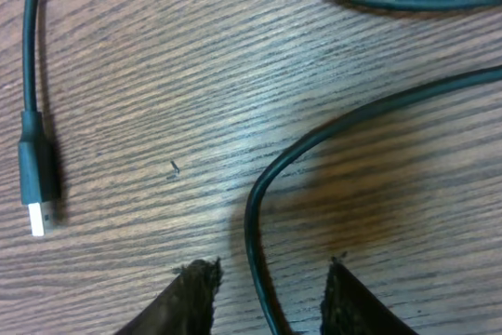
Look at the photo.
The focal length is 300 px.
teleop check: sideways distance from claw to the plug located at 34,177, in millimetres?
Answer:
left 93
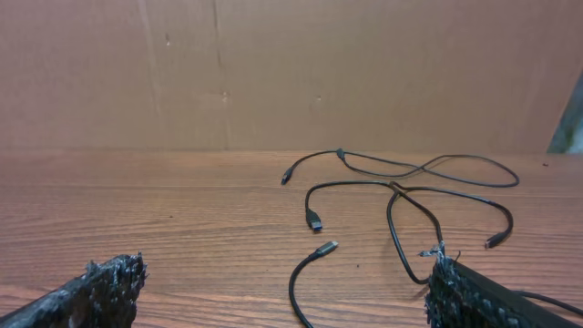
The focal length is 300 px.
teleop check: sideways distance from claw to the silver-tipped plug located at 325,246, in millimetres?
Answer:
right 43
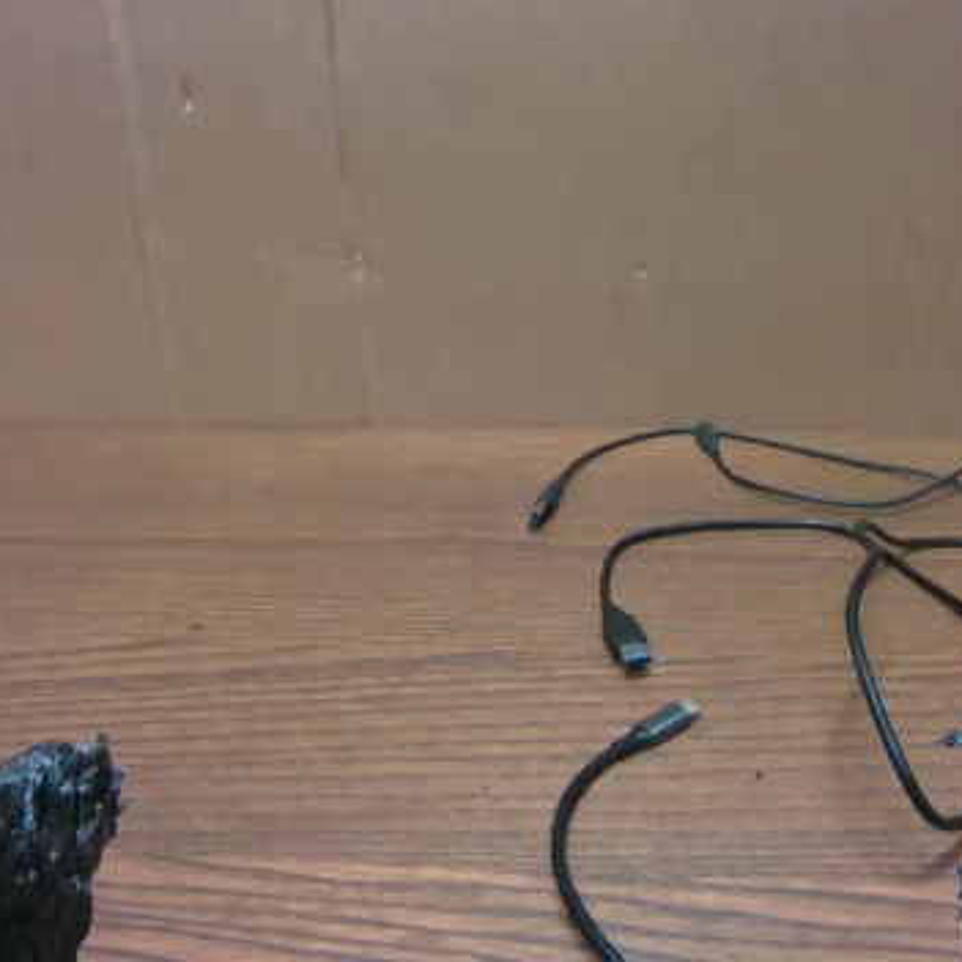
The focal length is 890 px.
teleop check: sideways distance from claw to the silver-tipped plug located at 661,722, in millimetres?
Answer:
right 43
